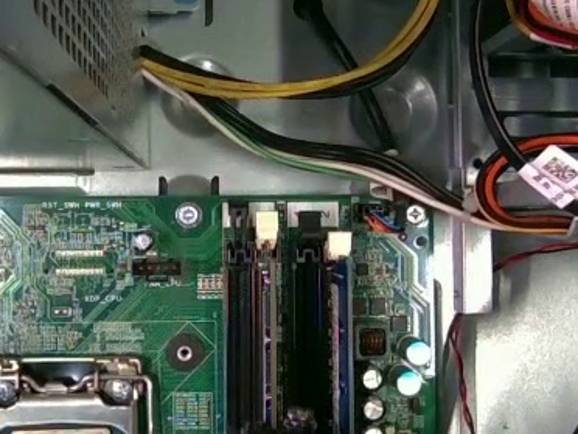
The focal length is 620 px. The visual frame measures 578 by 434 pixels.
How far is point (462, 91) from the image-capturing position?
0.697ft

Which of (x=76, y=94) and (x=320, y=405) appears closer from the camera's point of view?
(x=76, y=94)

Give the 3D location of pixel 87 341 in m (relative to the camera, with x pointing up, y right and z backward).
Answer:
(-0.039, -0.063, -0.190)

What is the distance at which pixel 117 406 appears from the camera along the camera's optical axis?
18.6 cm

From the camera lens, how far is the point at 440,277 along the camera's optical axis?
213 mm

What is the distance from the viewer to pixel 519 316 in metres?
0.224

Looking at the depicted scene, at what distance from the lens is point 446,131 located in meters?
0.214

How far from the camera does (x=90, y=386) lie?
0.187m

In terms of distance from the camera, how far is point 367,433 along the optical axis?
0.188 meters

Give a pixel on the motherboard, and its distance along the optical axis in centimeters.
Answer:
(101, 311), 19.1 centimeters

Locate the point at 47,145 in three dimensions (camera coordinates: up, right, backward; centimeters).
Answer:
(1.6, -5.6, -13.7)

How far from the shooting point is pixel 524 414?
22.4 centimetres

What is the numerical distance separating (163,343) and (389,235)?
80 mm

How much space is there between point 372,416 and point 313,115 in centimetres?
9.8

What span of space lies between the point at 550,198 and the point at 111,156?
0.360ft

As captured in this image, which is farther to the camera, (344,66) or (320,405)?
(344,66)

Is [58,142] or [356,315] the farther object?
[356,315]

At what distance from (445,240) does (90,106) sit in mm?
139
